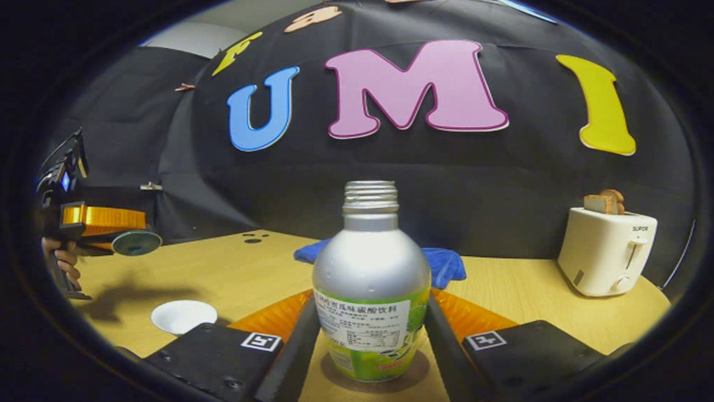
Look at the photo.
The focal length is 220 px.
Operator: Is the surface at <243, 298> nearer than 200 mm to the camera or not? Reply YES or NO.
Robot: NO
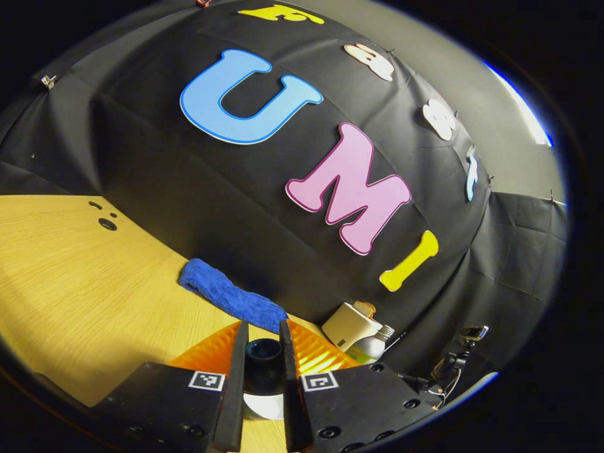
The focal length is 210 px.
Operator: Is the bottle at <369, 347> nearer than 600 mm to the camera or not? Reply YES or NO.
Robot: YES
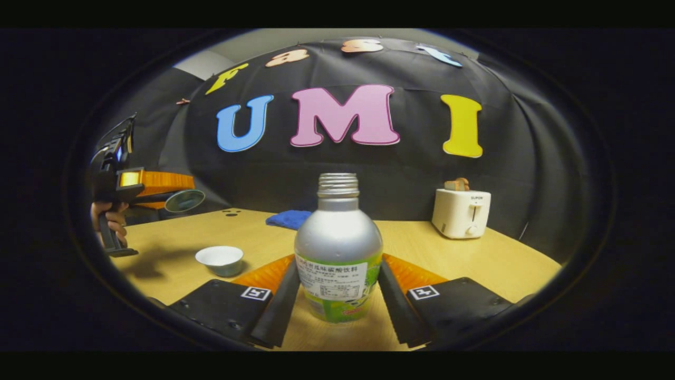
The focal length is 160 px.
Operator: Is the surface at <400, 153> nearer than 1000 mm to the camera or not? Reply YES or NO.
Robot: YES
